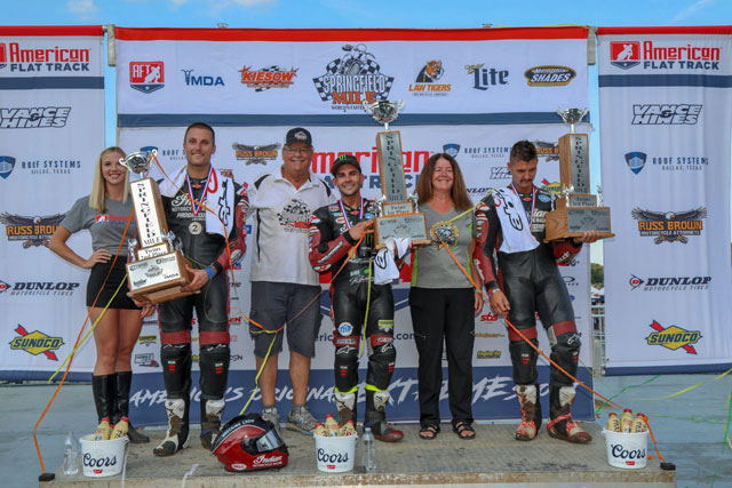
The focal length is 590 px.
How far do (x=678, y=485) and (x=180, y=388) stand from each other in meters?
3.10

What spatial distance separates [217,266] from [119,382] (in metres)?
1.07

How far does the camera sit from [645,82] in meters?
4.89

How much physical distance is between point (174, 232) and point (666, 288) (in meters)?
3.84

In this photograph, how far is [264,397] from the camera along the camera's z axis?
4.16 metres

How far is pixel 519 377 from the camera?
383 centimetres

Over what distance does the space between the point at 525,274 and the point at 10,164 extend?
4127mm

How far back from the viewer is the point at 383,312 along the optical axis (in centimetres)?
376

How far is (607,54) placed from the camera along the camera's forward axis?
4.89 metres

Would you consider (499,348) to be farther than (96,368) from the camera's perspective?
Yes

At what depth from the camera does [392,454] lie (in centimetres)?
350

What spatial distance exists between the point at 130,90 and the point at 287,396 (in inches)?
108

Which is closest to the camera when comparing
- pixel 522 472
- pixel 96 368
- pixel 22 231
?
pixel 522 472

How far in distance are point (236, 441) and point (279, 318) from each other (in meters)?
1.11

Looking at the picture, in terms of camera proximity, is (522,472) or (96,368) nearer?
(522,472)

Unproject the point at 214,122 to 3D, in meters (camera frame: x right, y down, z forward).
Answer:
(-1.23, -0.98, 4.80)

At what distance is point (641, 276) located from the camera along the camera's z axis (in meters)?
4.82

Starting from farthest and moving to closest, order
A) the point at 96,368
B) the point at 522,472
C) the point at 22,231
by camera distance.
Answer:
the point at 22,231 > the point at 96,368 > the point at 522,472

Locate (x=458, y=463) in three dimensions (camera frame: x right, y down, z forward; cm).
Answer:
(52, 123, 332)

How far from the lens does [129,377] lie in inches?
155

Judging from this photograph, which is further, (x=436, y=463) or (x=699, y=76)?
(x=699, y=76)

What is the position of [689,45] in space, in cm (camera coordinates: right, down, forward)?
(269, -166, 493)

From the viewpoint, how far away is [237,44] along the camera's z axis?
483 centimetres
